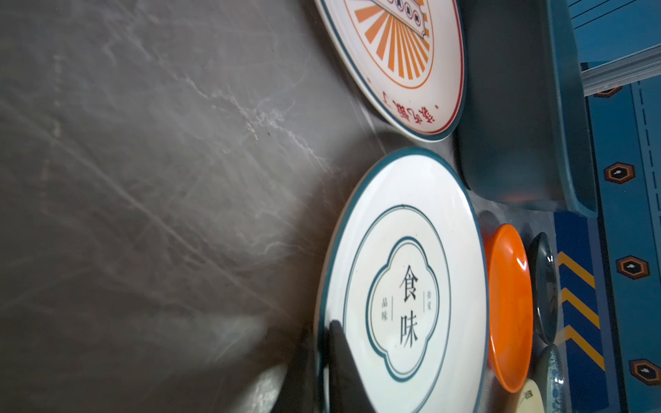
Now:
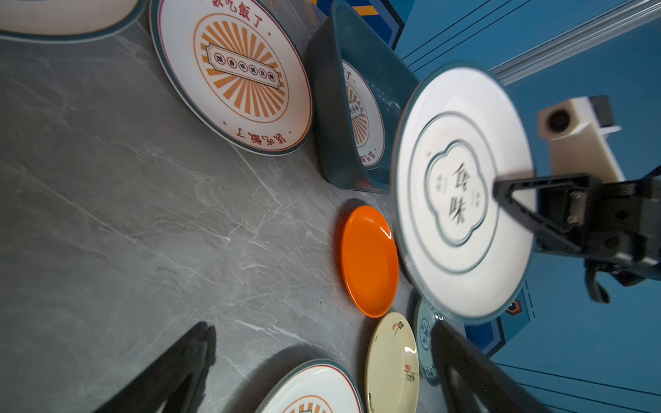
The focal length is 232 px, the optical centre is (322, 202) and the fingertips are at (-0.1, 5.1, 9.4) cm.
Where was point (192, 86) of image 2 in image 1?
[336, 12]
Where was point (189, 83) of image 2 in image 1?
[332, 7]
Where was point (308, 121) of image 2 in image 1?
[458, 94]
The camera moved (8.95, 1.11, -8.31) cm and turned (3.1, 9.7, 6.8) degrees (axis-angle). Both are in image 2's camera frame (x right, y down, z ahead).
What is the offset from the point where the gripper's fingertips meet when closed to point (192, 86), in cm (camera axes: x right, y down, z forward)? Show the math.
Match in image 1: (336, 12)
Lens distortion: small
Corrected for the turn = (336, 12) rotated by (-3.1, -9.7, -6.8) degrees = (276, 32)
Shift in x = 276 − 192 = 84 px
Pixels from centre = 276 − 322 = -46 px
Depth = (focal length × move right − pixels from centre × move ahead) ÷ shift = (232 × 8.95 − (-46) × (-8.31)) ÷ 84 = (2076.4 − 382.26) ÷ 84 = 1694.14 ÷ 84 = 20.2 cm
Right of the camera ≈ -11.3 cm
Down from the camera ≈ -9.5 cm
Offset = (right, down, depth) − fingertips = (-11.3, -9.5, 20.2) − (-0.1, 5.1, 9.4) = (-11.2, -14.6, 10.8) cm
Would closing now pinch that exact spot? no
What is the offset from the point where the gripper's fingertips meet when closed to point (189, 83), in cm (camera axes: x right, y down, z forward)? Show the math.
Match in image 1: (332, 7)
Lens distortion: small
Corrected for the turn = (332, 7) rotated by (-3.1, -9.7, -6.8) degrees = (271, 27)
Shift in x = 271 − 189 = 82 px
Pixels from centre = 271 − 322 = -51 px
Depth = (focal length × move right − pixels from centre × move ahead) ÷ shift = (232 × 8.95 − (-51) × (-8.31)) ÷ 82 = (2076.4 − 423.81) ÷ 82 = 1652.59 ÷ 82 = 20.2 cm
Right of the camera ≈ -11.6 cm
Down from the camera ≈ -9.8 cm
Offset = (right, down, depth) − fingertips = (-11.6, -9.8, 20.2) − (-0.1, 5.1, 9.4) = (-11.5, -14.9, 10.8) cm
Would closing now pinch that exact spot? no
